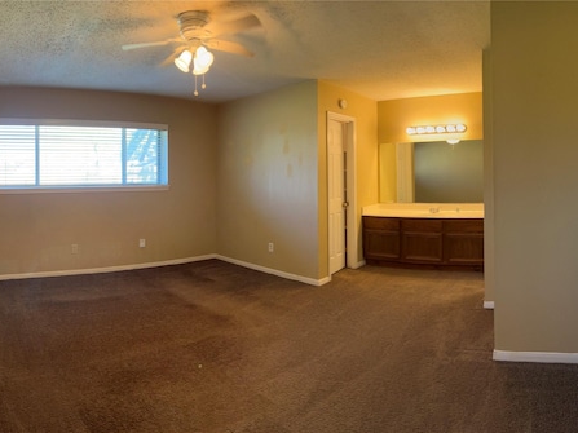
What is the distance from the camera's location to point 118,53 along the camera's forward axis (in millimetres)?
4179

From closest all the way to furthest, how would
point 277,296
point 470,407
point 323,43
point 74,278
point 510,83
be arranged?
point 470,407
point 510,83
point 323,43
point 277,296
point 74,278

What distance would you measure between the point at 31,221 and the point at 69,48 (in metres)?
2.76

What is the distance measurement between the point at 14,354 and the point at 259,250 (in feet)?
11.4

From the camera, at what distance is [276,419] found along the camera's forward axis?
2378mm

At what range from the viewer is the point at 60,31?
355 centimetres

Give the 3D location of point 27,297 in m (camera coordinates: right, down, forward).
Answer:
(-2.85, 0.89, 4.78)

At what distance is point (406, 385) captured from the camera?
2.75 metres

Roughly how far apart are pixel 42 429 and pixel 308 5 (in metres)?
3.05

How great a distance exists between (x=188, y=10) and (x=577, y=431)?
11.3 ft

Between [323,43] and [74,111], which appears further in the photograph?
[74,111]

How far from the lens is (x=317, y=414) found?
7.96 ft

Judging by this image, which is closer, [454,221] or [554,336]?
[554,336]

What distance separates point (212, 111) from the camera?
7.06m

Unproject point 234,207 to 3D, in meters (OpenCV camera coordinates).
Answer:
(-0.83, -0.14, 6.77)

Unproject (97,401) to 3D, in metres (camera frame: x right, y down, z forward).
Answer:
(-1.12, 1.08, 2.57)

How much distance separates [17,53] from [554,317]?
498cm

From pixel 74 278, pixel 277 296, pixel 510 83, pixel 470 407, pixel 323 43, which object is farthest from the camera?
pixel 74 278

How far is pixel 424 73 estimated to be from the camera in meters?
5.05

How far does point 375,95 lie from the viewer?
628 centimetres

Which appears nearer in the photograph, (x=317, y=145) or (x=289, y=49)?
(x=289, y=49)

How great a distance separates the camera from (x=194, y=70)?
11.1 feet

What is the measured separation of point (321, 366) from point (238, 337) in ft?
2.78
